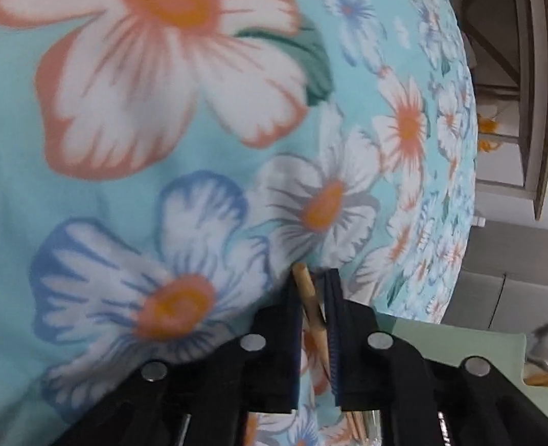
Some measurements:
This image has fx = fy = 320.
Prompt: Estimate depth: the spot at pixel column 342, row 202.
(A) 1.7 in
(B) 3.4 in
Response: B

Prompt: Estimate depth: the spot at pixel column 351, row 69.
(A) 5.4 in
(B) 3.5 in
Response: B

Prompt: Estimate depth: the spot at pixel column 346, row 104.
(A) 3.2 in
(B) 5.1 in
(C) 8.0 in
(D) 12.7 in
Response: A

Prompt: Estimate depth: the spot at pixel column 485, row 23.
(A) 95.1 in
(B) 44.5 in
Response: B

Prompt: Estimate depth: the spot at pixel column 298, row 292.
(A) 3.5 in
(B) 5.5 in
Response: A

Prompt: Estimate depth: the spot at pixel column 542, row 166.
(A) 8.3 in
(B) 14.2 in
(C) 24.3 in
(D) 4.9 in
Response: C

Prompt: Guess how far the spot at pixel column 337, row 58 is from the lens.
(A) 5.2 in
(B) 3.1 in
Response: B

